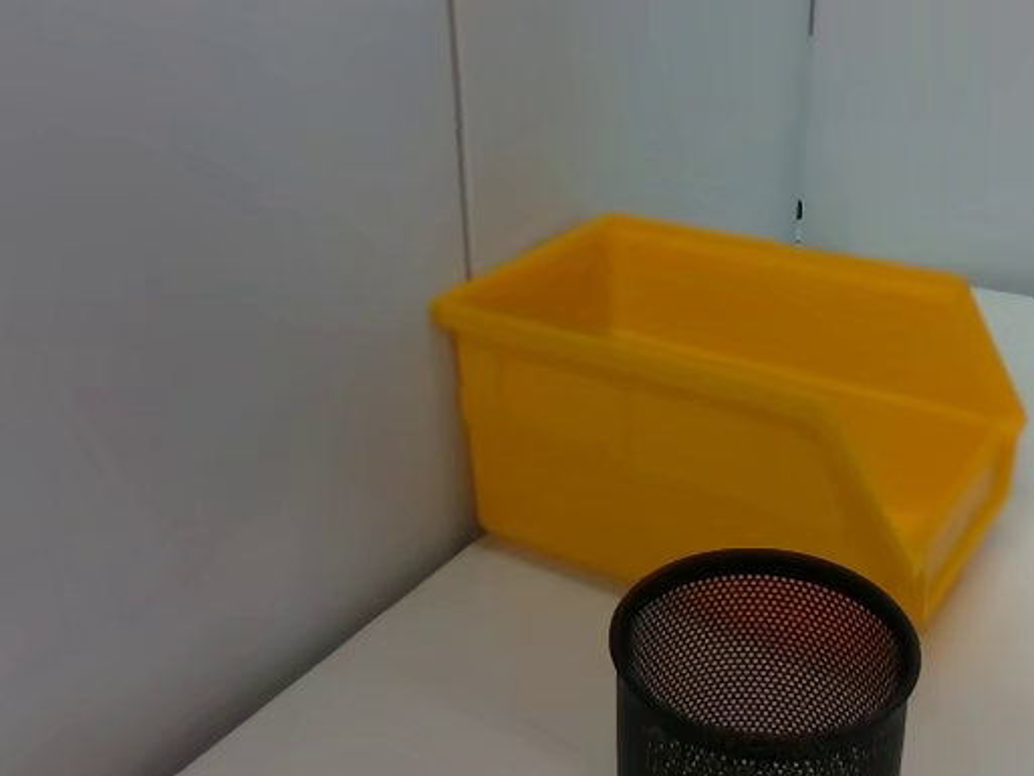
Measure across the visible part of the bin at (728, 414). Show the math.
Physical span ≈ 24.4 cm
Opposite edges: (456, 372), (1015, 463)
Span in pixels = √((1015 - 456)² + (463 - 372)²) = 566 px
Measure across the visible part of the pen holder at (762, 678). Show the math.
Physical span ≈ 7.5 cm
Opposite edges: (617, 694), (912, 694)
Span in pixels = 912 - 617 = 295 px
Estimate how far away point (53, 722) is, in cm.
39.2
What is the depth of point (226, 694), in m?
0.458
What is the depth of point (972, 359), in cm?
53.4
